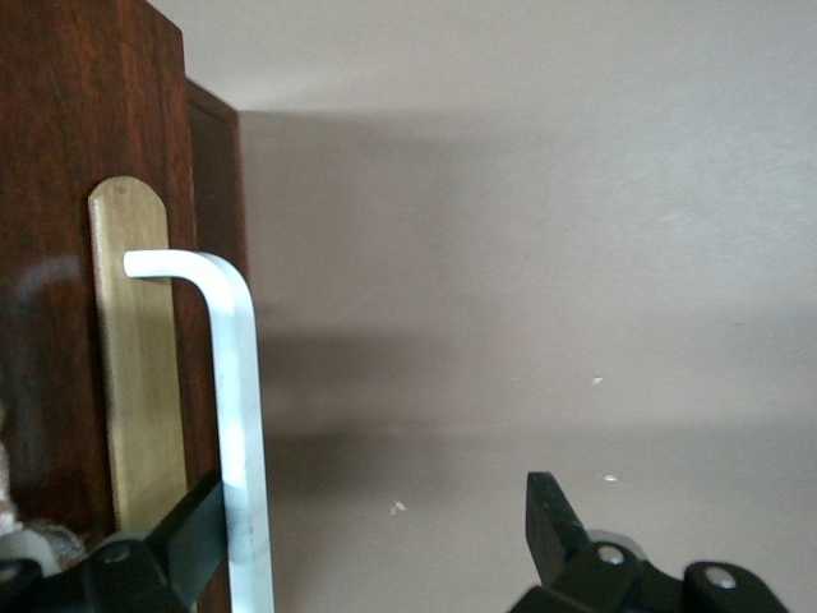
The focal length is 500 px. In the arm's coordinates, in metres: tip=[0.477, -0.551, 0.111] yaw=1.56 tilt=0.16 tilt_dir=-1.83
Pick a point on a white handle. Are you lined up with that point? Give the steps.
White handle: pixel (225, 290)
Where the gripper would land: (426, 409)
Gap right in the picture: about -0.035 m
Gap up in the picture: about 0.071 m
Picture right, in the arm's axes = (cos(yaw), sin(yaw)) = (cos(1.56), sin(1.56)) = (0.011, 1.000)
Picture up, in the arm's axes = (-sin(yaw), cos(yaw)) = (-1.000, 0.011)
Move = gap right * picture right + gap up * picture up = -0.035 * (0.011, 1.000) + 0.071 * (-1.000, 0.011) = (-0.071, -0.034) m
New position = tip + move = (0.477, -0.551) + (-0.071, -0.034) = (0.406, -0.585) m
Length of the move = sqrt((-0.071)^2 + (-0.034)^2) = 0.079 m
Lined up (within 0.02 m)? 0.079 >= 0.02, so no
